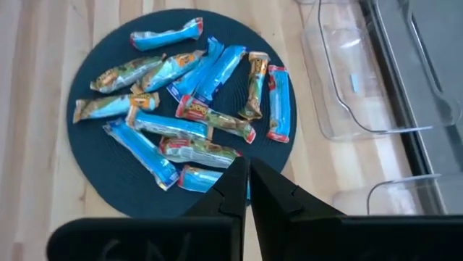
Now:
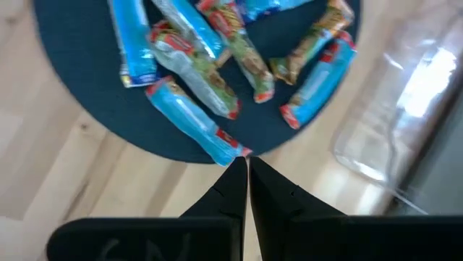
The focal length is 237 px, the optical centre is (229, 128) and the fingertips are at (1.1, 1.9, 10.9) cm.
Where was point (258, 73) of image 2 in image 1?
[236, 125]
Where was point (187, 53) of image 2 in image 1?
[186, 145]
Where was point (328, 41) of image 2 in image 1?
[264, 77]
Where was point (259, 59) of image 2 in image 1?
[230, 117]
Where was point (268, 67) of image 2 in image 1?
[239, 117]
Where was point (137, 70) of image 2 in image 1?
[165, 175]
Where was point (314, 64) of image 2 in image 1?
[268, 95]
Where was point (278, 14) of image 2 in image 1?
[223, 86]
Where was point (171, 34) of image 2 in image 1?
[171, 141]
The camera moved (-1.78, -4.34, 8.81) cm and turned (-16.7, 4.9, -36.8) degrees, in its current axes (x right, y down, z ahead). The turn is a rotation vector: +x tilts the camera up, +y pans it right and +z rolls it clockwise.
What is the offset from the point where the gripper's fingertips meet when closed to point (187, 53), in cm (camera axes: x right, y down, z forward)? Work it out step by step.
Match in image 1: (186, 145)
Lens distortion: small, but the point shifts too little to triangulate reliably
Depth ~ 24.7 cm
Right of the camera = (x - centre x) * depth / focal length = (187 - 229) * 24.7 / 237 = -4.4 cm
Down from the camera = (y - centre y) * depth / focal length = (53 - 128) * 24.7 / 237 = -7.8 cm
Offset = (right, down, depth) - fingertips = (-4.4, -7.8, 24.7) - (1.1, 1.9, 10.9) = (-5.5, -9.7, 13.8) cm
Between the fingers? no
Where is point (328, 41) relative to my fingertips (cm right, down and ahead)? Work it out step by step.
Match in image 1: (264, 77)
Lens distortion: small
With the camera's turn undone = (264, 77) rotated by (16.7, -4.9, 36.8) degrees = (295, 33)
Disparity in x = 295 - 328 = -33 px
Pixels from centre = 295 - 229 = 66 px
Depth = (focal length * move right - pixels from centre * move ahead) / disparity = (237 * (-1.78) - 66 * 8.81) / (-33) = (-421.86 - 581.46) / (-33) = -1003.32 / (-33) = 30.4 cm
Right of the camera ~ 12.8 cm
Down from the camera ~ -11.2 cm
Offset = (right, down, depth) - fingertips = (12.8, -11.2, 30.4) - (1.1, 1.9, 10.9) = (11.7, -13.1, 19.5) cm
Between the fingers? no
